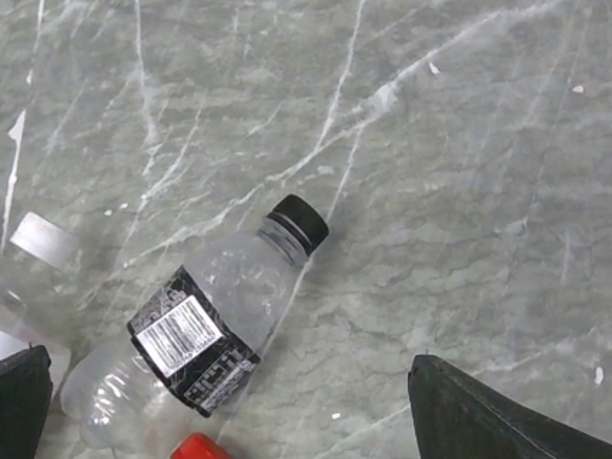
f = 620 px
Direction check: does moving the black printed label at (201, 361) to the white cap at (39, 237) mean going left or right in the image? Left
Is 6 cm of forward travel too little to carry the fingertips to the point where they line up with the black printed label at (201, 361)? Yes
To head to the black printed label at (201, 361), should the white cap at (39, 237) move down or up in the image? Down
